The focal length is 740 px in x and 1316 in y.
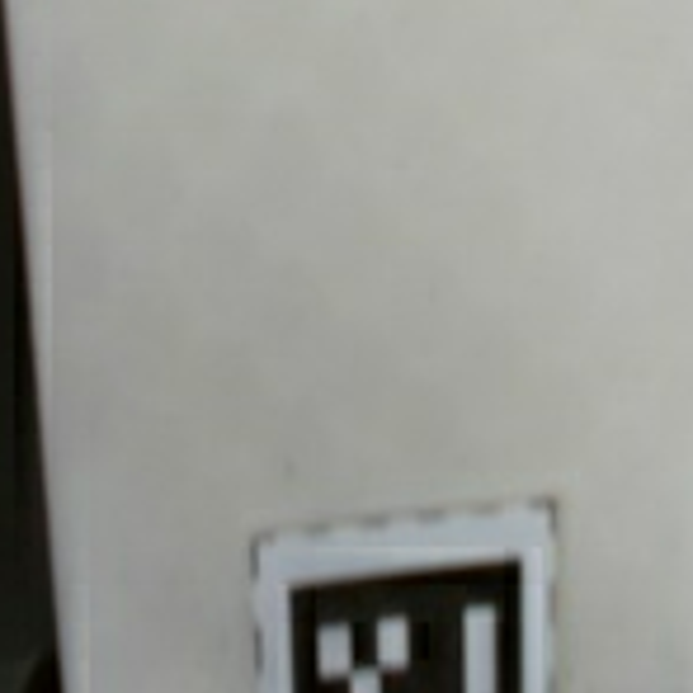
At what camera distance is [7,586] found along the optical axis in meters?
0.241

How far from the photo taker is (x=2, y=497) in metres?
0.237

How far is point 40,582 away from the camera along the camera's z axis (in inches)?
9.49

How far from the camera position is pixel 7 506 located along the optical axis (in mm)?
238
